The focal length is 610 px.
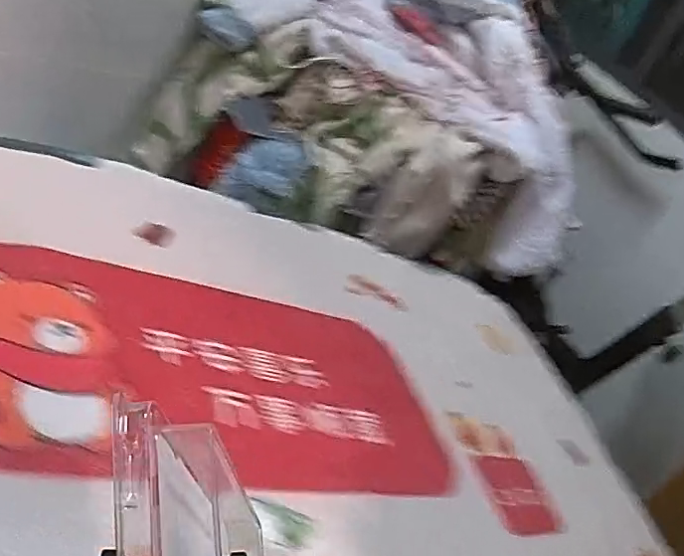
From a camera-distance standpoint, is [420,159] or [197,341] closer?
[197,341]

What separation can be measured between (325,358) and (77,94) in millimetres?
926

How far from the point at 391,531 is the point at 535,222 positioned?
817mm

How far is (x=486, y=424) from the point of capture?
0.538m

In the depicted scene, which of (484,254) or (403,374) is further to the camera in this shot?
(484,254)

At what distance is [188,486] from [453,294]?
2.159 ft

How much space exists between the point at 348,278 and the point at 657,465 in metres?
1.197

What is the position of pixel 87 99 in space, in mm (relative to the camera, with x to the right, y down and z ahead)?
(-484, -380, 1134)

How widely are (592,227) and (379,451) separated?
4.431 ft

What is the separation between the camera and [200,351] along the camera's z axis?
14.86 inches

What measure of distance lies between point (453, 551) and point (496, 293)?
33.98 inches

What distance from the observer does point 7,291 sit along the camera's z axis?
0.318m

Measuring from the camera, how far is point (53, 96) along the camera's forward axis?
1077 millimetres

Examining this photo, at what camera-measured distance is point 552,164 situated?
3.360ft

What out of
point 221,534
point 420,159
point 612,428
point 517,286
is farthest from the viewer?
point 612,428

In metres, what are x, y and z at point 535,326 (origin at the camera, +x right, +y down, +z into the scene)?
(0.396, 0.081, 1.205)

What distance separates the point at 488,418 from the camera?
1.799ft

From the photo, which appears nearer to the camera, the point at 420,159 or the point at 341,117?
the point at 420,159

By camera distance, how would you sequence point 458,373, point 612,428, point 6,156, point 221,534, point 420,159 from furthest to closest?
point 612,428 > point 420,159 > point 458,373 > point 6,156 > point 221,534

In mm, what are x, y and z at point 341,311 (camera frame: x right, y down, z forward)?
(-1, 29, 538)

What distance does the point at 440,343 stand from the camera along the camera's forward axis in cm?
61.2

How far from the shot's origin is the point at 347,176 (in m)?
0.975

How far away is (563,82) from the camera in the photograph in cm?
117.3
